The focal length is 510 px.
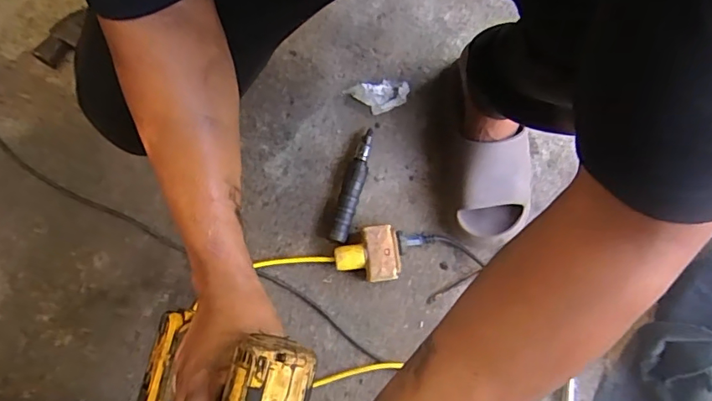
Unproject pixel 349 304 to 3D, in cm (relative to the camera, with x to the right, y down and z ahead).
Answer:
(-0.9, 14.8, 73.3)

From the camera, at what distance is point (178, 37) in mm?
387

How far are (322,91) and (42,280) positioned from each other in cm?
49.2

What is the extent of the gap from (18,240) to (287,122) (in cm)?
42.6

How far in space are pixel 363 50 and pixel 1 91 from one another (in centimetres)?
56.4

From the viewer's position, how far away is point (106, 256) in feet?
2.384

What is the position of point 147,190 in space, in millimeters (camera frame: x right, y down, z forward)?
(-309, -14, 753)

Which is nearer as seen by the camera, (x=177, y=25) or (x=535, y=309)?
(x=535, y=309)

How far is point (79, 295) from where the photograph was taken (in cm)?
72.0

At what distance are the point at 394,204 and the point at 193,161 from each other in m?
0.396

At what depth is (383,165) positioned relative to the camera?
76.3 cm

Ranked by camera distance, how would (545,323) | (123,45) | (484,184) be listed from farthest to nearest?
1. (484,184)
2. (123,45)
3. (545,323)

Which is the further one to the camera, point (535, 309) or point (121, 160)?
point (121, 160)

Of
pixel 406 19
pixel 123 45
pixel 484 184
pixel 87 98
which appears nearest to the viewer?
pixel 123 45

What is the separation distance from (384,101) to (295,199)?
199 mm

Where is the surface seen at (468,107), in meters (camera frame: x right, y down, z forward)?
(0.156, -0.128, 0.707)

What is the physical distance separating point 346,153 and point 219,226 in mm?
385

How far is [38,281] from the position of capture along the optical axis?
721 millimetres

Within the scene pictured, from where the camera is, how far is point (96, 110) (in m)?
0.502

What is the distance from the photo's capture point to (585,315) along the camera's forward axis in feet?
0.875

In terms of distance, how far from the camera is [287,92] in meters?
0.785

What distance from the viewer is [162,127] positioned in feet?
1.298
